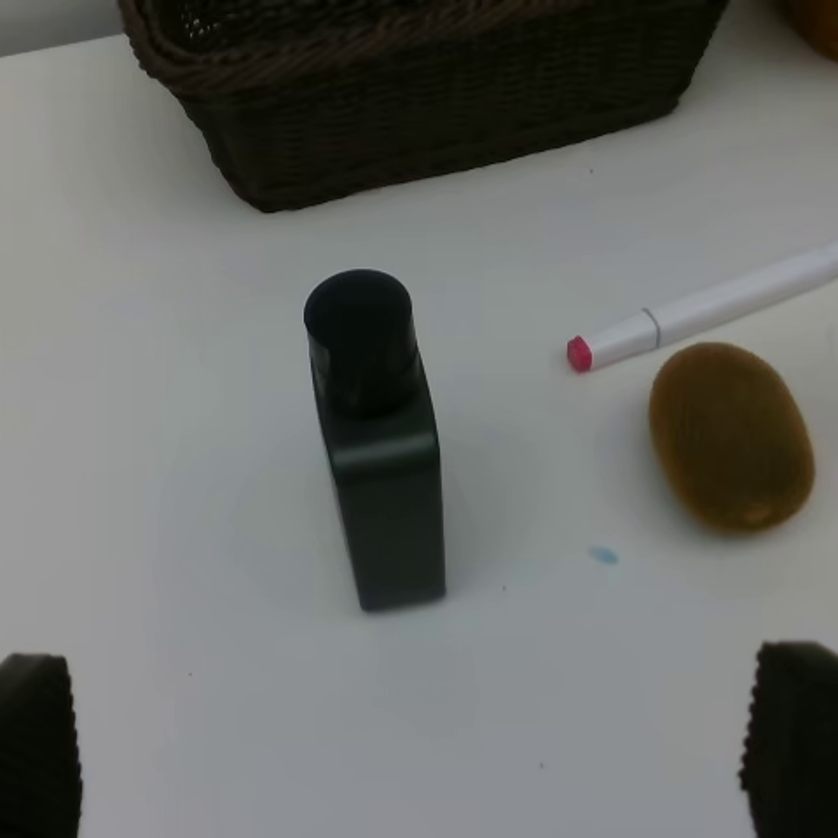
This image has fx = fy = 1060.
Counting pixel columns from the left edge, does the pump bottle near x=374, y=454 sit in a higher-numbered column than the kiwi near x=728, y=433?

no

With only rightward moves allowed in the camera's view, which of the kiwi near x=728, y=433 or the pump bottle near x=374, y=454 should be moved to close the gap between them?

the pump bottle

